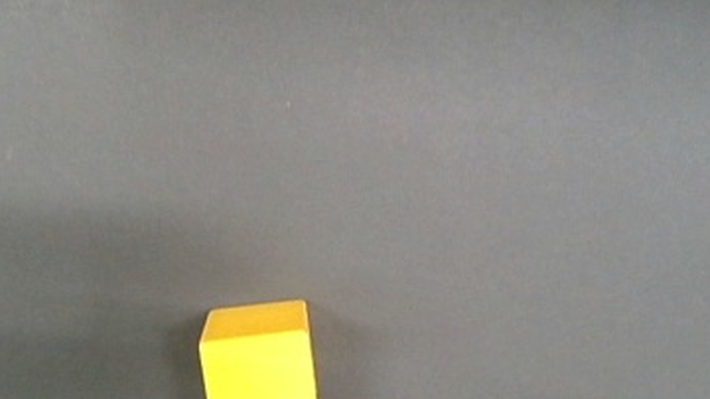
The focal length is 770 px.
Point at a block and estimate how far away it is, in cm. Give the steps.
Position in the image: (257, 368)
Edges: (201, 377), (314, 363)
Span in pixels = sqrt((314 - 201)^2 + (377 - 363)^2) = 114 px
Real span: about 5.2 cm
Distance from the camera = focal length * real span / span in pixels = 770 * 5.2 / 114 = 35.1 cm
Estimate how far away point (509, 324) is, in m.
0.40
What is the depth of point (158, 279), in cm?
39.3
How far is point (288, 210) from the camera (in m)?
0.39
